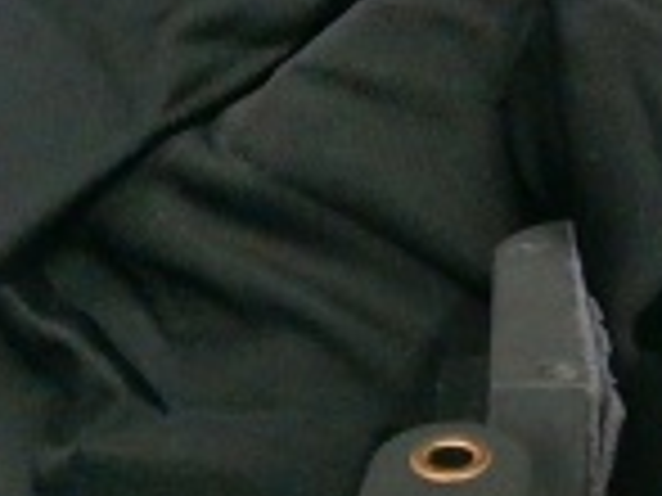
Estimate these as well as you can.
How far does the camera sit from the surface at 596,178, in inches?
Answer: 3.8 in
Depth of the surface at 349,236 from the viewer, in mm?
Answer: 107 mm
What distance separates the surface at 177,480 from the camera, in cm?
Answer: 10.4 cm
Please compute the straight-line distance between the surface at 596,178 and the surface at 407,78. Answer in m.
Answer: 0.024 m
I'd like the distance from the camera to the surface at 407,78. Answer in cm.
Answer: 10.8 cm
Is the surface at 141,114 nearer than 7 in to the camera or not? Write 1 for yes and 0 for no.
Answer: 1
